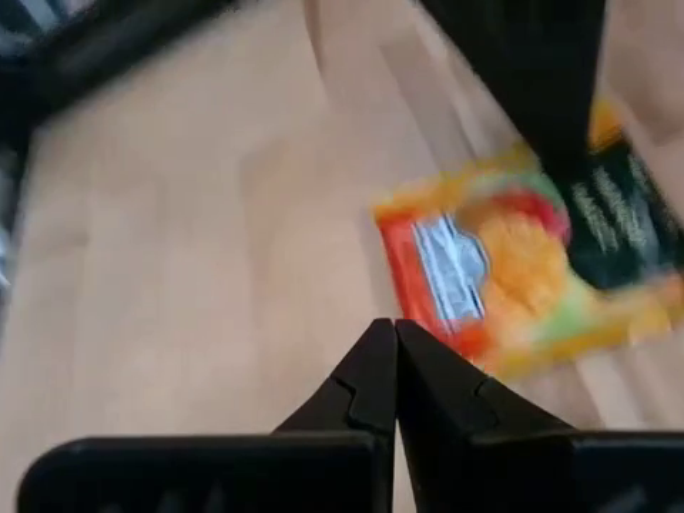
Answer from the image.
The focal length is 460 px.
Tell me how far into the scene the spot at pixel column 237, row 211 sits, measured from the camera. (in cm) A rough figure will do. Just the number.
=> 19
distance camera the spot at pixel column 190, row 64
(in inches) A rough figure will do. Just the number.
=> 10
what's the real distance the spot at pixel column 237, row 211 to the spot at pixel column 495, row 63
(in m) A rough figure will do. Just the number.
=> 0.11
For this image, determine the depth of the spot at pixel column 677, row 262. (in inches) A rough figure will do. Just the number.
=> 4
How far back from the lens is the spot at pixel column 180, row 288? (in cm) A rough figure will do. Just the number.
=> 18
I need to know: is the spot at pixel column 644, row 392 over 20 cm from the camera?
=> no
